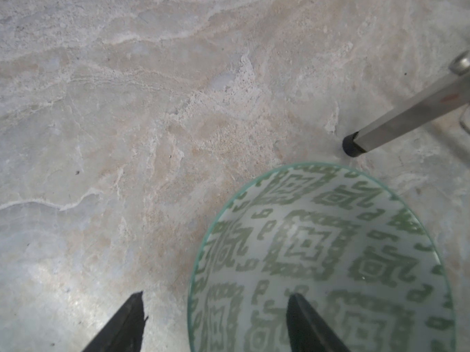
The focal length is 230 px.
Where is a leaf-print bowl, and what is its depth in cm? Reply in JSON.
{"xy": [314, 232], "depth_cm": 15.0}
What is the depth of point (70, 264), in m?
0.14
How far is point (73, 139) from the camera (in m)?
0.16
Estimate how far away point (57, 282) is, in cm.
14.1
